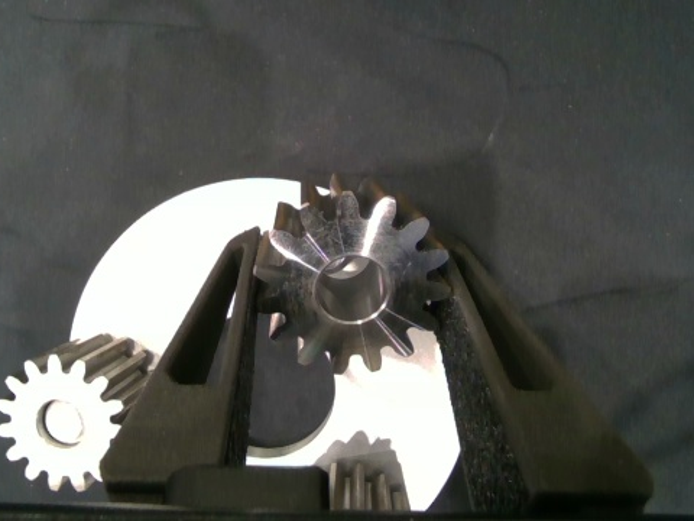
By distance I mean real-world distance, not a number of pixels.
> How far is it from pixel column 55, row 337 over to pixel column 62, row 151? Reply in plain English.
About 67 mm, straight-line.
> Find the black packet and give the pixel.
The camera can't see the black packet from here.
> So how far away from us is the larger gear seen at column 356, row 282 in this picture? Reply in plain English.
Around 102 mm.
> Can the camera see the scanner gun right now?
No.
